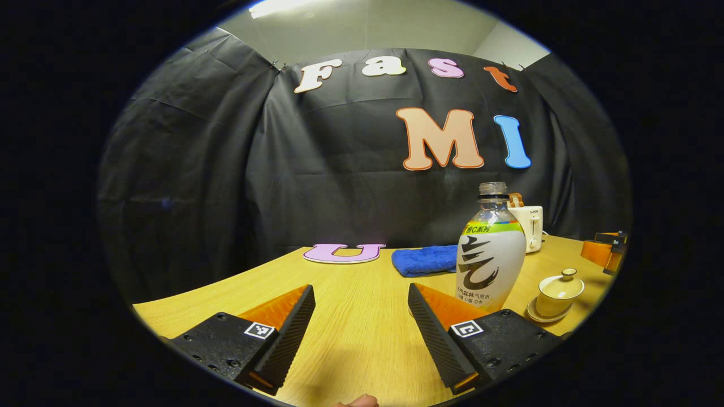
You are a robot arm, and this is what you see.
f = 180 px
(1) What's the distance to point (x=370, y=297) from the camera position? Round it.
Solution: Depth: 31 centimeters.
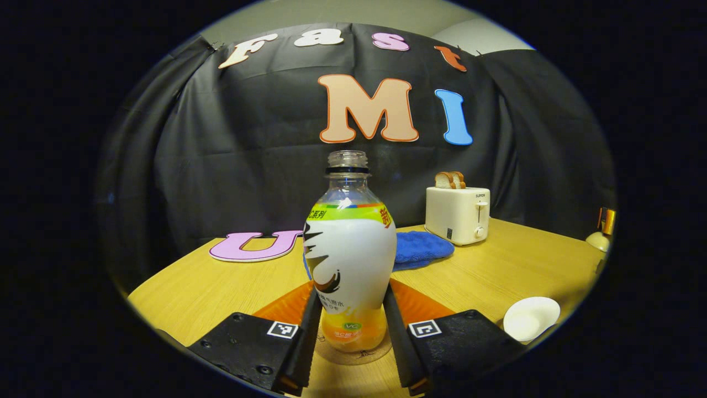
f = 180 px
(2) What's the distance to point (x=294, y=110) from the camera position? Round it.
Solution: Depth: 54 centimeters.
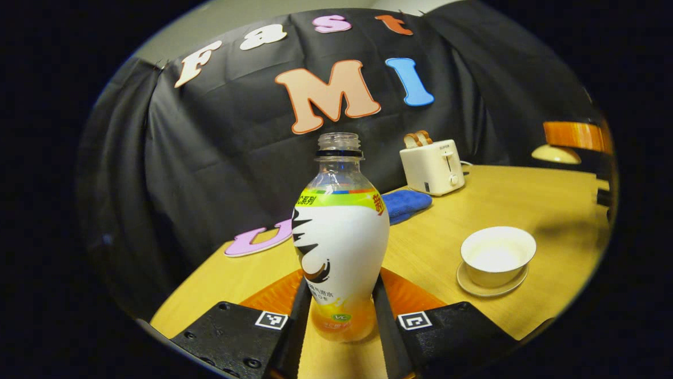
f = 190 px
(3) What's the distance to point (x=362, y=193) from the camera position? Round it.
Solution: Depth: 10 centimeters.
